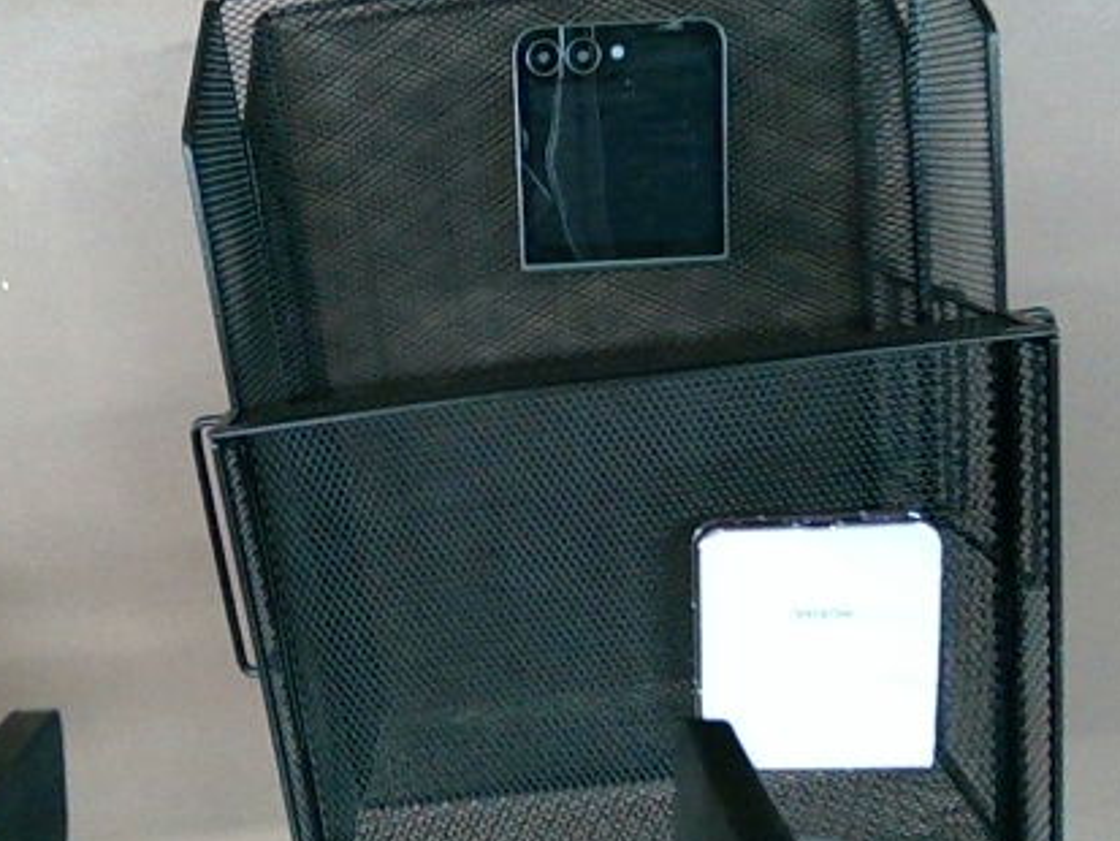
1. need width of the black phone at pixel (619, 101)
~72 millimetres
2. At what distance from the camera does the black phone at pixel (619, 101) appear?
~354 millimetres
